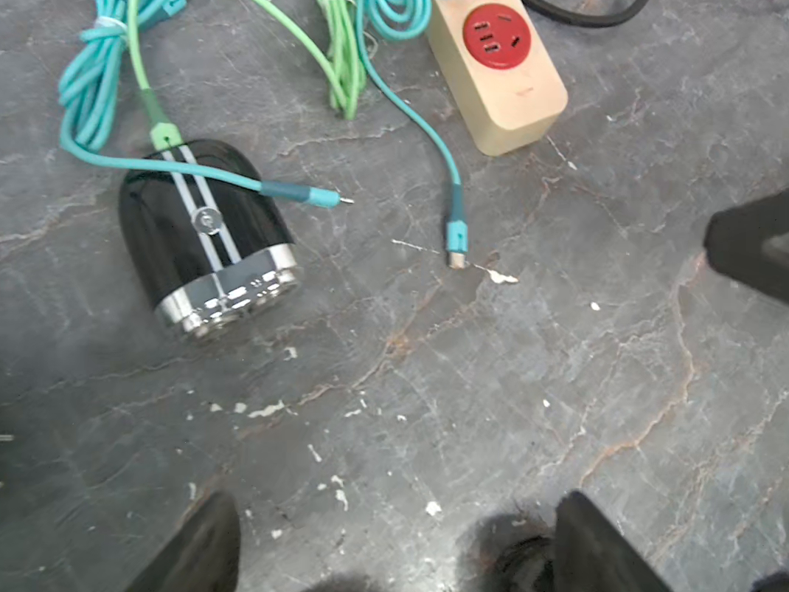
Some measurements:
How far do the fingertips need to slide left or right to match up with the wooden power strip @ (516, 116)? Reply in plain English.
Taken left-right from the claw, the wooden power strip @ (516, 116) is located 5.9 cm to the right.
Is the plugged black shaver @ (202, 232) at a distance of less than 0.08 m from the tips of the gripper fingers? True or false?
False.
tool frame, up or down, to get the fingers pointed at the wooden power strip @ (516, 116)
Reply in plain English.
In the gripper's frame, the vertical direction toward the wooden power strip @ (516, 116) is up.
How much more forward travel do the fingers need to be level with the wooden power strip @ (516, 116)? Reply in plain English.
In the gripper's forward direction, the gap from the tips to the wooden power strip @ (516, 116) measures 18.3 cm.
